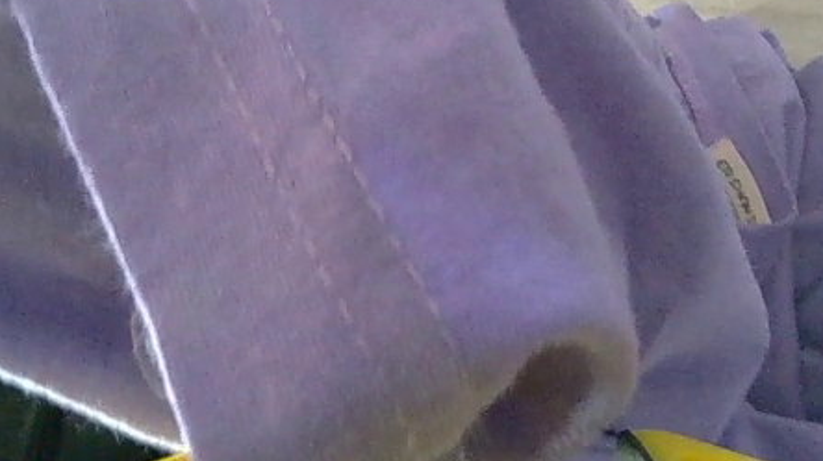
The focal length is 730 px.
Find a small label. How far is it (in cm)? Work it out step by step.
Location: (742, 186)
Opposite edges: (722, 139), (757, 225)
Size in the image = sqrt((757 - 722)**2 + (225 - 139)**2) = 93 px
Real size ~ 3.3 cm
Depth = focal length * real size / size in the image = 730 * 3.3 / 93 = 25.9 cm
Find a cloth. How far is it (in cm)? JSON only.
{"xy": [329, 226], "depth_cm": 5.9}
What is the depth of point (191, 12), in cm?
6.5
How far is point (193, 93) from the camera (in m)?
0.062
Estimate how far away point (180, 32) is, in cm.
6.4
